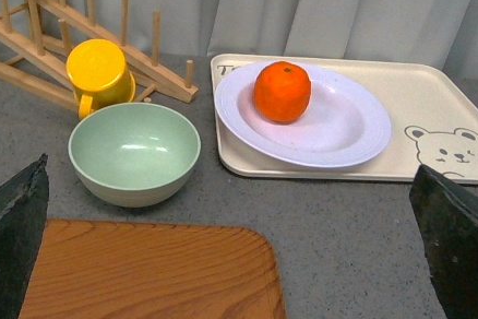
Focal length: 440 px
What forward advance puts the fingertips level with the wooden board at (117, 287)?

16.4 centimeters.

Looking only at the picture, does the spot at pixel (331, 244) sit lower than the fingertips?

Yes.

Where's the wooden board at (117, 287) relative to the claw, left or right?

Should be left.

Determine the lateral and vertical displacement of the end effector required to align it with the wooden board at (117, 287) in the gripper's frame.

It's 7.0 centimeters to the left and 26.2 centimeters down in the gripper's frame.

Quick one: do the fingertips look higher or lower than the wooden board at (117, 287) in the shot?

In the shot, the fingertips appear higher than the wooden board at (117, 287).

